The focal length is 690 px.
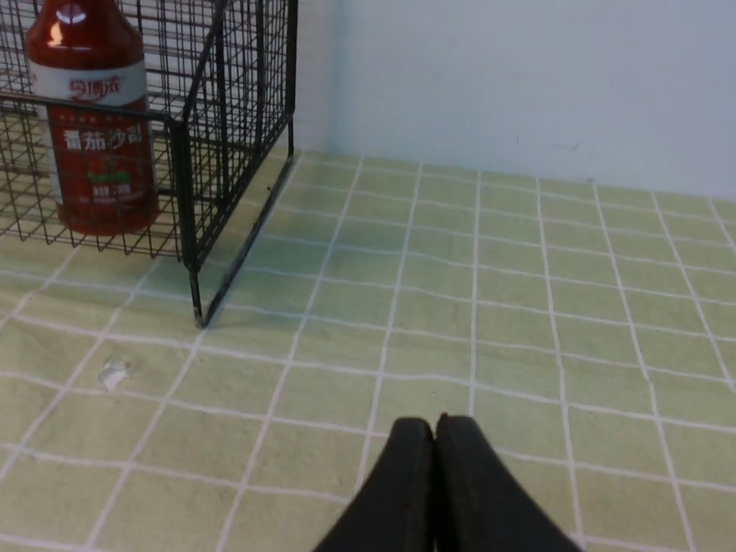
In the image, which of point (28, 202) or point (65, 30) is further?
point (28, 202)

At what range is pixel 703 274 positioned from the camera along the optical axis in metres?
0.48

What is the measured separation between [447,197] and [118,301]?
25.7 centimetres

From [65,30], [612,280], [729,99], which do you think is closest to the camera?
[65,30]

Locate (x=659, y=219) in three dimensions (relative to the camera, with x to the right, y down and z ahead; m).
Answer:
(0.233, -0.045, 0.544)

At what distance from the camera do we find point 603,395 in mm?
370

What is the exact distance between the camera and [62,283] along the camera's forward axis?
0.41 metres

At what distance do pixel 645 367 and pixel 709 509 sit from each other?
0.321 feet

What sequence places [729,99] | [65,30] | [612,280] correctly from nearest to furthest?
[65,30] < [612,280] < [729,99]

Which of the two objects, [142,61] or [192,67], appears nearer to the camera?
[142,61]

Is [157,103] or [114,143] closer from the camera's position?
[114,143]

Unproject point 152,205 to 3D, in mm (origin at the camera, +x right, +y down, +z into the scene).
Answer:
(-121, -40, 404)

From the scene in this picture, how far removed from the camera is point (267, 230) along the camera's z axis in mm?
479

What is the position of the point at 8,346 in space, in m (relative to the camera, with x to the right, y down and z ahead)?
(-0.182, 0.036, 0.366)

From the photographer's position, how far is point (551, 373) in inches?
15.01

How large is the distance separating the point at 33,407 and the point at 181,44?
33.0 centimetres

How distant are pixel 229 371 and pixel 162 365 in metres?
0.03

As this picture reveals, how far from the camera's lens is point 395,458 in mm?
98

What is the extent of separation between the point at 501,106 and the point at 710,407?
0.968 ft

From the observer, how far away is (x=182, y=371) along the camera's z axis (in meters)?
0.36

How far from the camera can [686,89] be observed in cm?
53.5

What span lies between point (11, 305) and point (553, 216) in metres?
0.37

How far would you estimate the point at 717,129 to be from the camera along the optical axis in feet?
1.81
